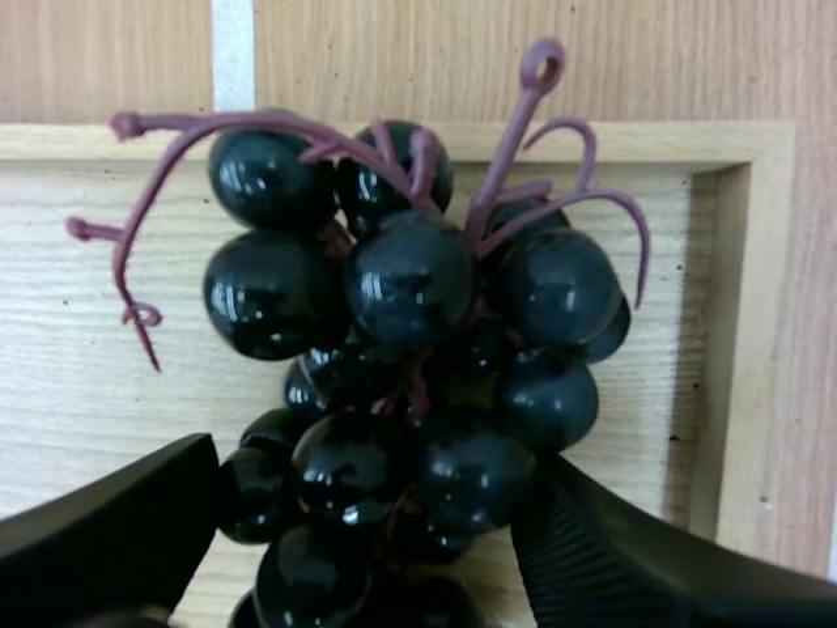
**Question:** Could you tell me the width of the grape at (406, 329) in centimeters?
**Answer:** 1.9 cm

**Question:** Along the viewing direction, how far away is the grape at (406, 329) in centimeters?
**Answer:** 7.1 cm

